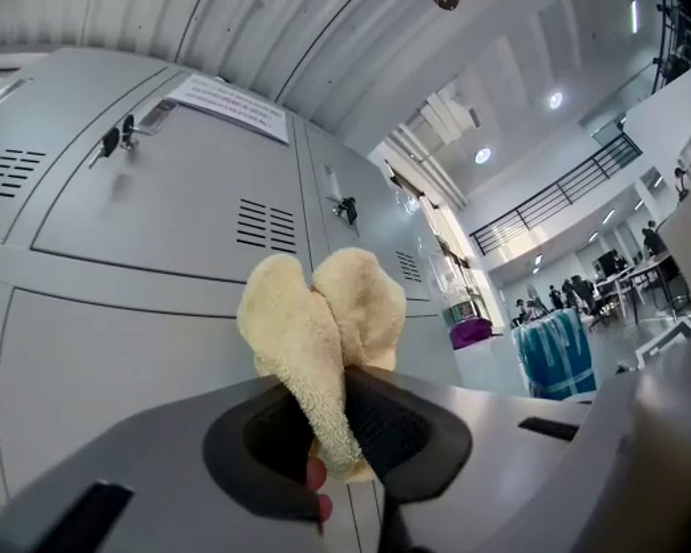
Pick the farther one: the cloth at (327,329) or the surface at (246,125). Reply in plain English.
I'd go with the surface at (246,125).
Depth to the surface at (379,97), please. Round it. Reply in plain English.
Roughly 105 cm from the viewpoint.
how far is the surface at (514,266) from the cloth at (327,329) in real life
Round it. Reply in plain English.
~722 cm
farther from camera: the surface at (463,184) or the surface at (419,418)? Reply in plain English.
The surface at (463,184) is more distant.
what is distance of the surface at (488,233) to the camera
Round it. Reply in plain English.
544 cm.
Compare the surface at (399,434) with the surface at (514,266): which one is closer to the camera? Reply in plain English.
The surface at (399,434) is nearer the lens.
